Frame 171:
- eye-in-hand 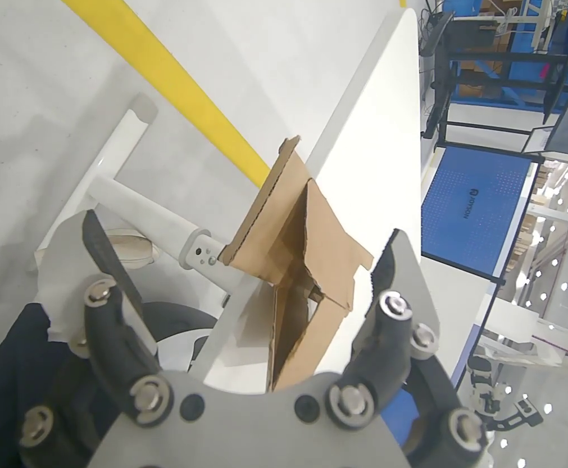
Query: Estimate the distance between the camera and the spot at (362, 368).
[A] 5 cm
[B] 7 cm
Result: B
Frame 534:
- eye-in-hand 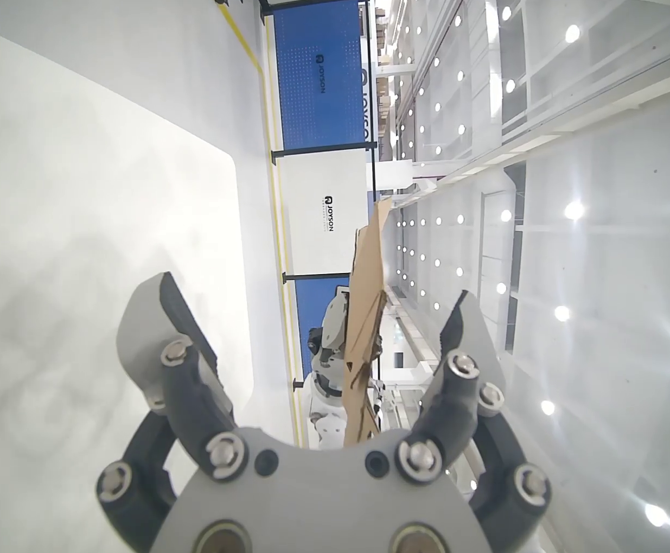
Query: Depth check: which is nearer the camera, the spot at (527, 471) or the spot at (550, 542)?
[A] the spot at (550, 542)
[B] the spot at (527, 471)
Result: B
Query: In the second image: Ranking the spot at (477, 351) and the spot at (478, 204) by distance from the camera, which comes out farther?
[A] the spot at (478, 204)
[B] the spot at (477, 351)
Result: A
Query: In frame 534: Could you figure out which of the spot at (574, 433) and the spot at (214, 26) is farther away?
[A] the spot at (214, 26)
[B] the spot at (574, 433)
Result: B
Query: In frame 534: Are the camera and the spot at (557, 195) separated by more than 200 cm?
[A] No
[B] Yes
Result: B
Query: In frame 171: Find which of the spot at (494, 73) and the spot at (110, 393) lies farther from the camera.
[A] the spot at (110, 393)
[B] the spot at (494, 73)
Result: B
